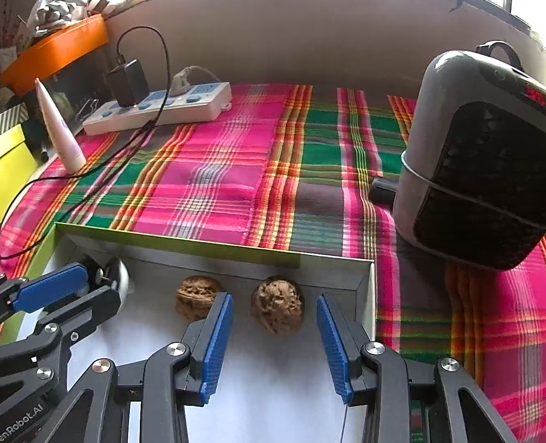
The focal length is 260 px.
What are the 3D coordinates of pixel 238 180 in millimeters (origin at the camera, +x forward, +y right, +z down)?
(213, -29, -34)

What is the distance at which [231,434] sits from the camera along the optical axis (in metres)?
0.098

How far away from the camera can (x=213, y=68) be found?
0.415 m

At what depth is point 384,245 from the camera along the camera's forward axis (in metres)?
0.166

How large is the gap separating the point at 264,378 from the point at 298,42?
452 mm

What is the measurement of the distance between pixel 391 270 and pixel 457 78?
0.121 m

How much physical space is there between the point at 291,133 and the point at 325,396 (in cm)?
23.8

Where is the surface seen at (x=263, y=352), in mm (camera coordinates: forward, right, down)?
(127, -5, 71)

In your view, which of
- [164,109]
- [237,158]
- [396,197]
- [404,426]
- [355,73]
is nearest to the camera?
[404,426]

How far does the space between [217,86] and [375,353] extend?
347 millimetres

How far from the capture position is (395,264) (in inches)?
6.12

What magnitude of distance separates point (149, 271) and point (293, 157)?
6.20 inches

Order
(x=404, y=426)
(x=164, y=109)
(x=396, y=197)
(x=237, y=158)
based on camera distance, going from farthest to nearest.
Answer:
(x=164, y=109)
(x=237, y=158)
(x=396, y=197)
(x=404, y=426)

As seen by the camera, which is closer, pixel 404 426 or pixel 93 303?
pixel 404 426

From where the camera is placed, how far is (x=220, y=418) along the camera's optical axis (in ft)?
0.342

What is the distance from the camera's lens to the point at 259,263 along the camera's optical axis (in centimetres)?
13.8

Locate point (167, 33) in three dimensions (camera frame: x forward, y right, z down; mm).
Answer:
(366, -199, -364)

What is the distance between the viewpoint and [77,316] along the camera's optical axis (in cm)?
9.4

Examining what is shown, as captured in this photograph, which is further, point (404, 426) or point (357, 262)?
point (357, 262)

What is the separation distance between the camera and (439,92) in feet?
0.296

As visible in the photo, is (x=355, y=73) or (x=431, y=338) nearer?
(x=431, y=338)

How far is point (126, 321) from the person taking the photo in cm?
14.1

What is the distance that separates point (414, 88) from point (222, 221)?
0.398 meters
